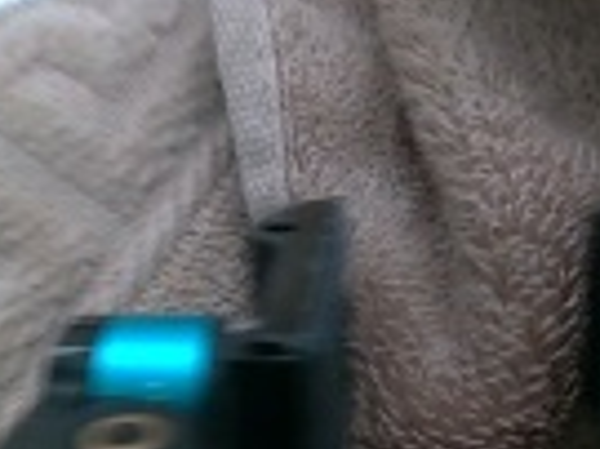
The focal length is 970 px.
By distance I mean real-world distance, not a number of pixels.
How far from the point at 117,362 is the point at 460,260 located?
5.4 centimetres

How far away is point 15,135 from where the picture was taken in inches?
6.61

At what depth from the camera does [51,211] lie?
0.518 ft

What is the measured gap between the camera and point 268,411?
79 millimetres

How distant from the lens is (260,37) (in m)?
0.165

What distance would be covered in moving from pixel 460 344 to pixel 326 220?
0.026 meters

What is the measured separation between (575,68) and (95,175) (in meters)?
0.081

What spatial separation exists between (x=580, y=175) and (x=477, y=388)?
0.107ft

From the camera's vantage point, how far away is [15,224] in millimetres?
156

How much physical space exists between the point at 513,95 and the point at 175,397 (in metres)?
0.072

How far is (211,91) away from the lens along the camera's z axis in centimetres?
17.1

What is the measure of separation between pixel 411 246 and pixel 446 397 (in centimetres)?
2.5

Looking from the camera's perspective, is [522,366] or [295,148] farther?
[295,148]

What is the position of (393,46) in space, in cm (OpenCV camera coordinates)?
(1.4, -2.6, 14.2)

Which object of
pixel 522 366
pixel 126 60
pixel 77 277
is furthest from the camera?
pixel 126 60

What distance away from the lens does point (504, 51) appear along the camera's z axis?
133 mm

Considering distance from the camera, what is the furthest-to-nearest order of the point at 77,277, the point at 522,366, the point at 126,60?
the point at 126,60 → the point at 77,277 → the point at 522,366

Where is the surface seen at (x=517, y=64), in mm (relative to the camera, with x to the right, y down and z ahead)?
(30, -22, 132)

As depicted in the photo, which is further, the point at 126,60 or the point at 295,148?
the point at 126,60

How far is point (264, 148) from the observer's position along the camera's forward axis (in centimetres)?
15.3

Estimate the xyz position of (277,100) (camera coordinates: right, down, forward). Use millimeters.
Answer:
(-3, -20, 158)

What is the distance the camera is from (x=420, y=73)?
0.449 feet

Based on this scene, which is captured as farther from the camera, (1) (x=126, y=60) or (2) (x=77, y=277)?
(1) (x=126, y=60)
